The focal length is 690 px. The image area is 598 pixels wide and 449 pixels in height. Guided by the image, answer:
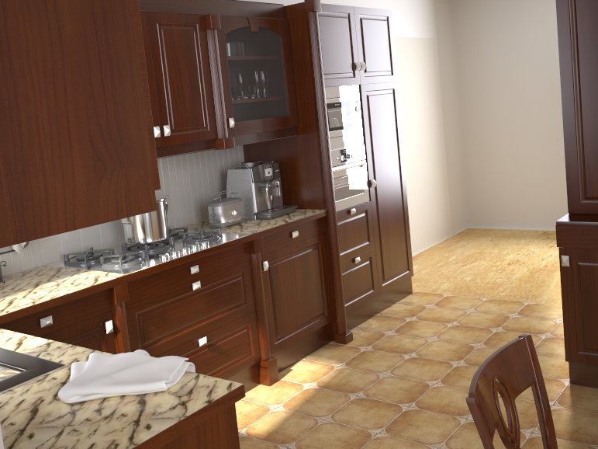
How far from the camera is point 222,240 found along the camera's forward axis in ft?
11.2

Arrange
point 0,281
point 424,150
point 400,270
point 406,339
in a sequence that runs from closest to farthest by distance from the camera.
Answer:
point 0,281 < point 406,339 < point 400,270 < point 424,150

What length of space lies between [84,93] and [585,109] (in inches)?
101

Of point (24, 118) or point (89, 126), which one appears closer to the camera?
point (24, 118)

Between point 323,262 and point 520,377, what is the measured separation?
9.02 ft

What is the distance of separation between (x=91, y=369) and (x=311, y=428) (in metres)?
1.64

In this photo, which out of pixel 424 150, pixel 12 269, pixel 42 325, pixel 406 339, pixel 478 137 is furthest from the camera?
pixel 478 137

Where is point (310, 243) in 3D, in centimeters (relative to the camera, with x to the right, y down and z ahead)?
(7, 11, 399)

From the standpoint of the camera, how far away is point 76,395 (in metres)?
1.59

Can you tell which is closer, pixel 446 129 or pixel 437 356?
pixel 437 356

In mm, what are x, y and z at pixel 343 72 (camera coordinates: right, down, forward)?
(276, -944, 4223)

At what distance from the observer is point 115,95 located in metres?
1.33

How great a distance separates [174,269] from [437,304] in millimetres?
2238

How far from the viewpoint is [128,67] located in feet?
4.43

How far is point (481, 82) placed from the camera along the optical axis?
22.5 feet

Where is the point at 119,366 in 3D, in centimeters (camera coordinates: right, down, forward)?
(-45, 36, 174)

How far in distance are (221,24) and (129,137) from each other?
7.57ft

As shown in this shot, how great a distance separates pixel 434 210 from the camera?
21.7ft

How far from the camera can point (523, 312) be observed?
14.5ft

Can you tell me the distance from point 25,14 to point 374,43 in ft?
11.8

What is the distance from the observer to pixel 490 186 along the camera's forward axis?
23.0ft

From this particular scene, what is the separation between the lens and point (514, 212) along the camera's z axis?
6.93 m

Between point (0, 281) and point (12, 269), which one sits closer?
point (0, 281)
